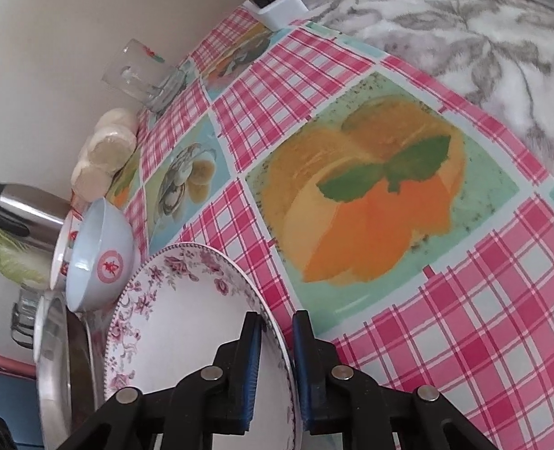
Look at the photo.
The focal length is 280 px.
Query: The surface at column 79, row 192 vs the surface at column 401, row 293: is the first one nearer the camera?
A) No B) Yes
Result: A
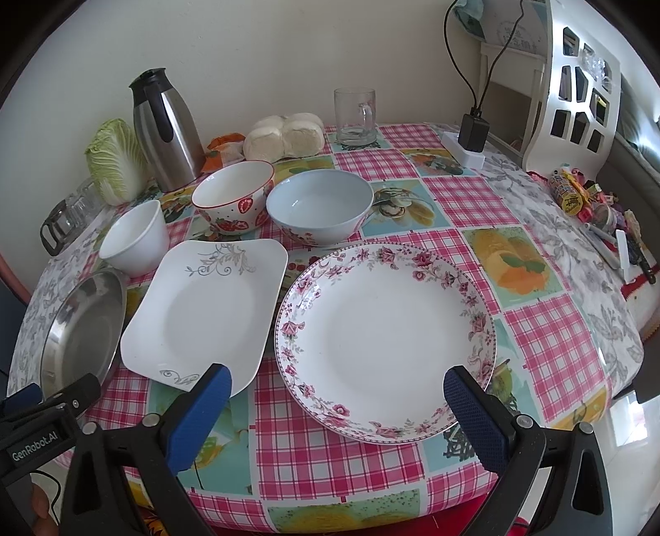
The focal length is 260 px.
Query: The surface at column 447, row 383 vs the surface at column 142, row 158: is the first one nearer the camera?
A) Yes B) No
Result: A
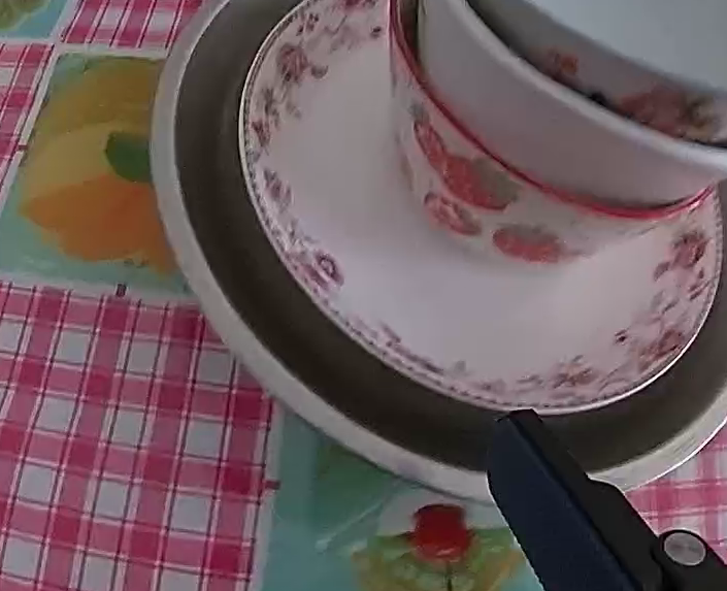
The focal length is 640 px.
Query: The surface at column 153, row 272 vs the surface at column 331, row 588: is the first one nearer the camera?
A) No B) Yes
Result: A
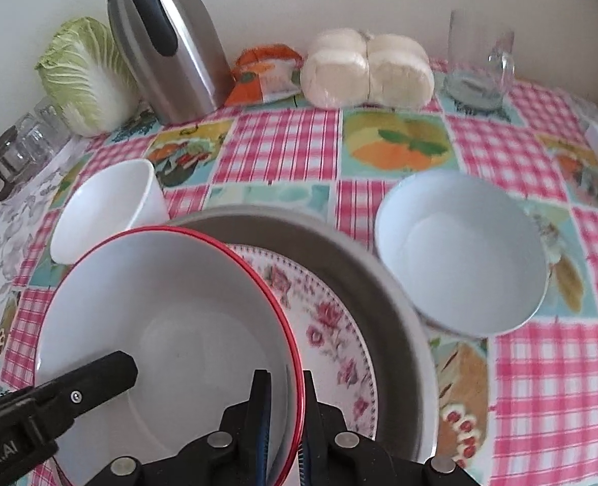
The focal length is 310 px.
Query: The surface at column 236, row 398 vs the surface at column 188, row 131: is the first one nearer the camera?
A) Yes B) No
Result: A
